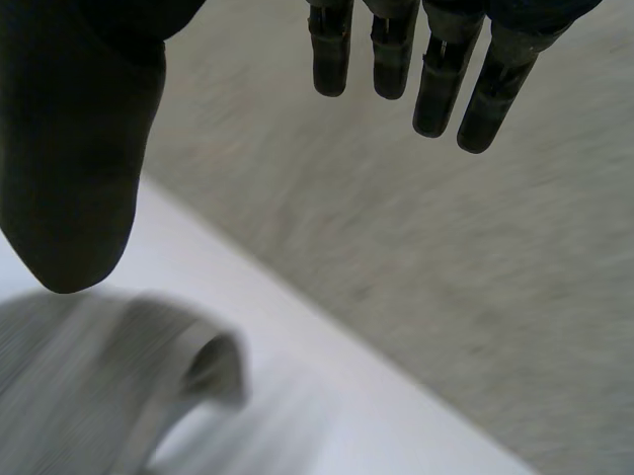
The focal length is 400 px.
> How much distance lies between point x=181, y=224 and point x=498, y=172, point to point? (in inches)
21.4 in
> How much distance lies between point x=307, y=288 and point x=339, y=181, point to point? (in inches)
7.7 in
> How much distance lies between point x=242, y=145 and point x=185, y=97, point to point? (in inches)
6.0 in
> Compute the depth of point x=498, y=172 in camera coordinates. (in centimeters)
59.4 cm
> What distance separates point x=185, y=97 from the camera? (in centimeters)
75.2 cm
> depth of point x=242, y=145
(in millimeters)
724 mm
